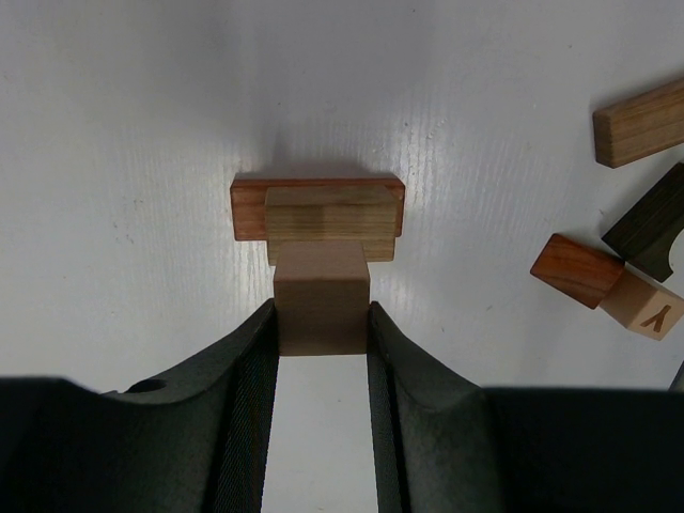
If a torch held at the camera lights two identical objects, which ends up lit more weakly, the small tan cube at column 644, row 307 or the tan wood block at column 322, row 280?
Answer:
The small tan cube.
If a sideways scanning beam hits the tan wood block at column 322, row 280 after the small tan cube at column 644, row 307, is it travelling toward the left or right?
Answer:
Left.
Rebuilding this photo as paper cutout layers, should the tan wood block at column 322, row 280 be placed behind the small tan cube at column 644, row 307?
Answer:
No.
A tight bounding box around the tan wood block at column 322, row 280 must grow to also include the small tan cube at column 644, row 307. Which side edge has to be pushed outward, the right or left one?
Answer:
Right.
